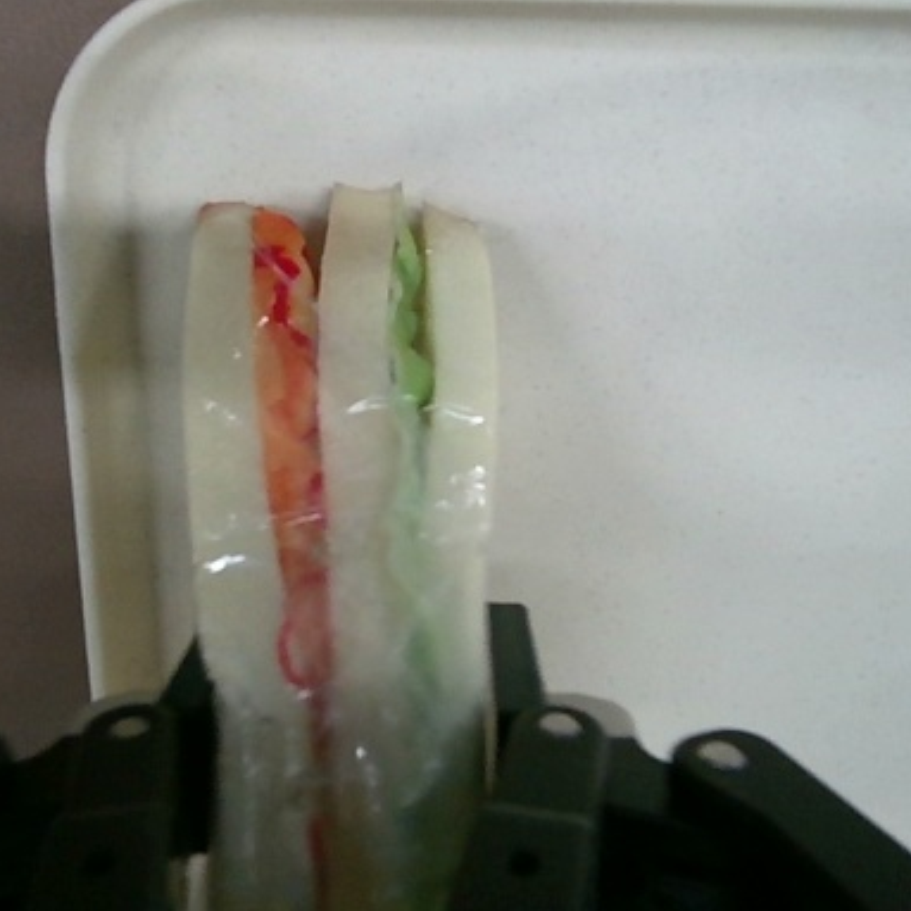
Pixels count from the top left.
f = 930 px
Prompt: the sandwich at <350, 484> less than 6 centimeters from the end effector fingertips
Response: Yes

